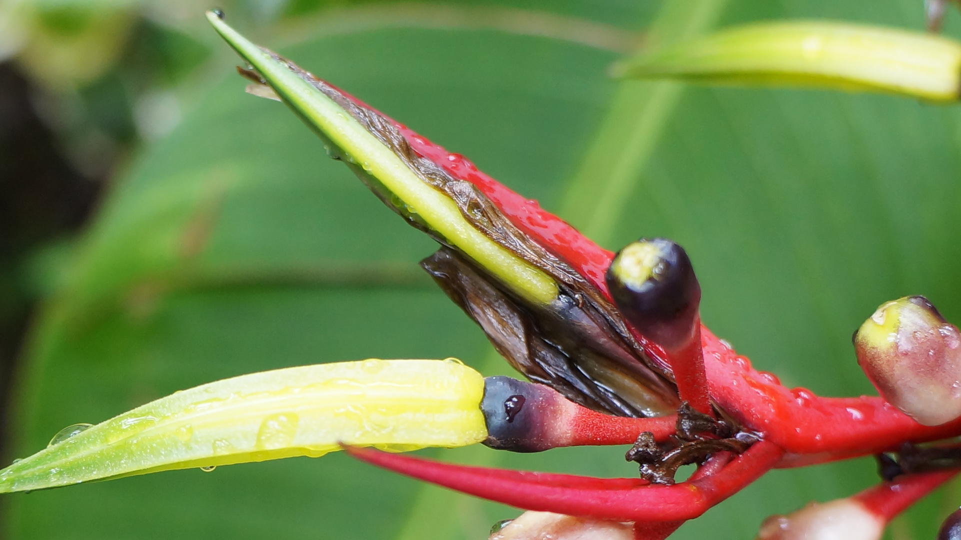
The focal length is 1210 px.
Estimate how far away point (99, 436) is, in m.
0.103
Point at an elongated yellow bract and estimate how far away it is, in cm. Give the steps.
Position in the image: (391, 171)
Edges: (207, 15), (550, 301)
Size in pixels = sqrt((550 - 207)^2 + (301 - 15)^2) = 447 px
Actual size ≈ 4.0 cm
Distance from the camera = focal length * actual size / size in pixels = 1210 * 4.0 / 447 = 10.8 cm
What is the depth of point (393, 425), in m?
0.103
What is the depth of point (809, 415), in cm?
11.7
